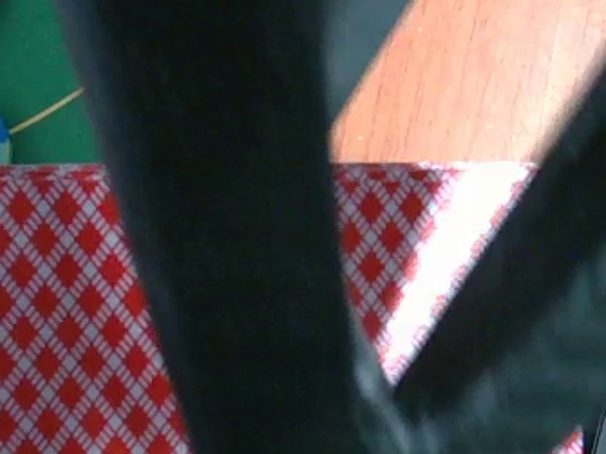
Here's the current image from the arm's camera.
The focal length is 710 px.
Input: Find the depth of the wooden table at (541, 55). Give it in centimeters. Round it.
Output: Close to 25 cm.
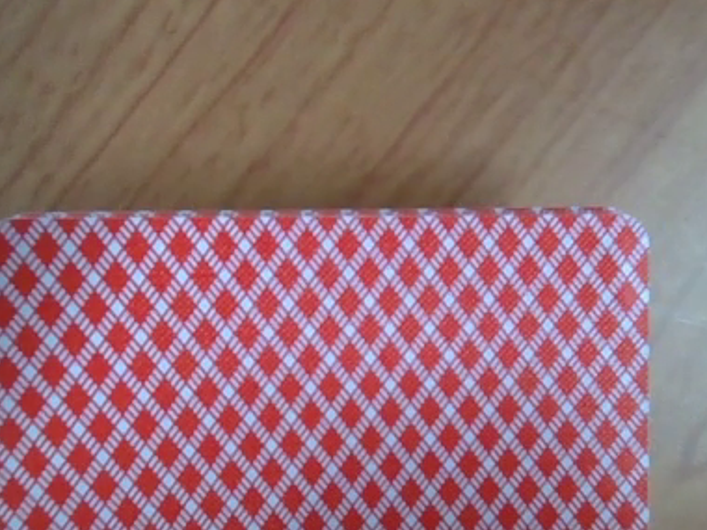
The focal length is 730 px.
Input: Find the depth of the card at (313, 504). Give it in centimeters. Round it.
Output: Close to 7 cm.
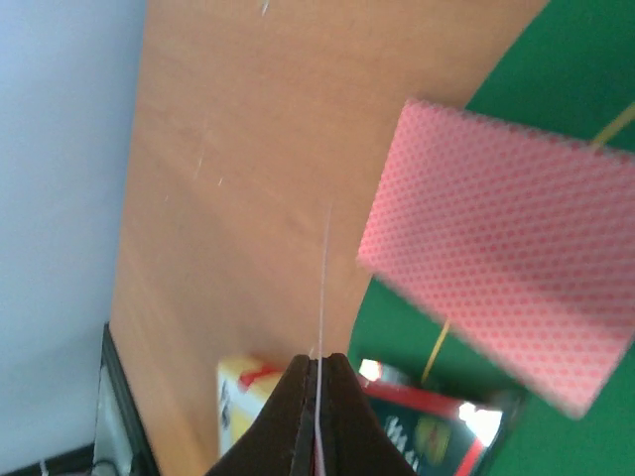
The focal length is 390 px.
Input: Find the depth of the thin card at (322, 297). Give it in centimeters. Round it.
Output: Close to 18 cm.
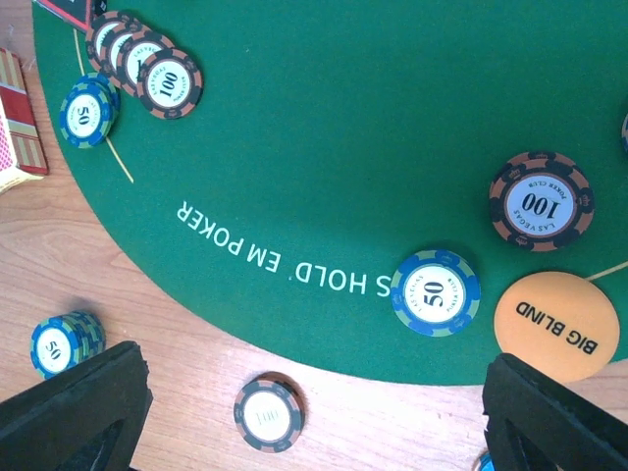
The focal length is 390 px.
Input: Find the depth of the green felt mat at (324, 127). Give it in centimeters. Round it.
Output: Close to 20 cm.
